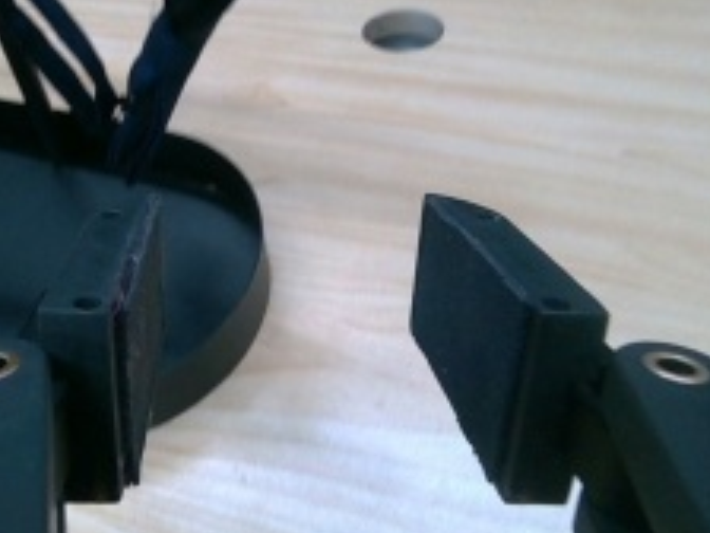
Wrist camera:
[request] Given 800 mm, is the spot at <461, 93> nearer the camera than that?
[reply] yes
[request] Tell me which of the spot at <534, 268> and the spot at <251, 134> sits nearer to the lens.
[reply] spot at <534, 268>
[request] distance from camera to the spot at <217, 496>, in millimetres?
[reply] 240
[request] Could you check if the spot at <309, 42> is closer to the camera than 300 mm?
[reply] no
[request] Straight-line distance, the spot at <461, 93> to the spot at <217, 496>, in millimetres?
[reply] 252
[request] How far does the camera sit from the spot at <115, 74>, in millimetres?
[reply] 417
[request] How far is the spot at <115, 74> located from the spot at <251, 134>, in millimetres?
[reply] 118
